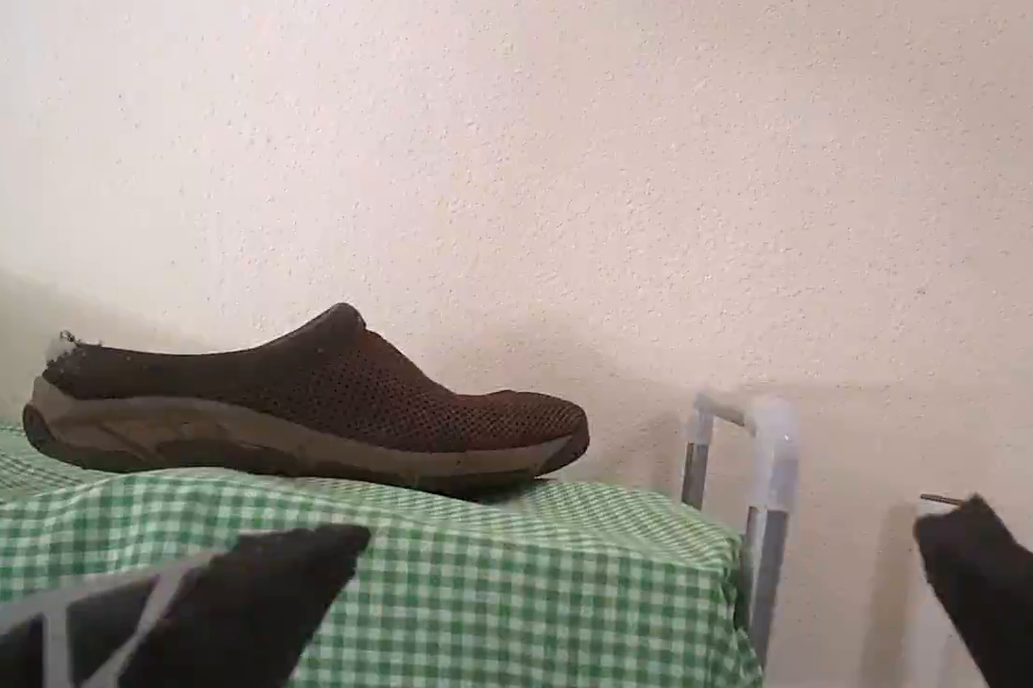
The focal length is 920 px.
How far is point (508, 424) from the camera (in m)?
0.443
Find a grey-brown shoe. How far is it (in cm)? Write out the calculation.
Pixel: (323, 404)
Endpoints: (41, 375), (581, 410)
Apparent size = √((581 - 41)² + (410 - 375)²) = 541 px
Physical size ≈ 25.0 cm
Depth = focal length · physical size / apparent size = 920 · 25.0 / 541 = 42.5 cm
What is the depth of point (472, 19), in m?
0.623
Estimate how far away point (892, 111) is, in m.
0.616
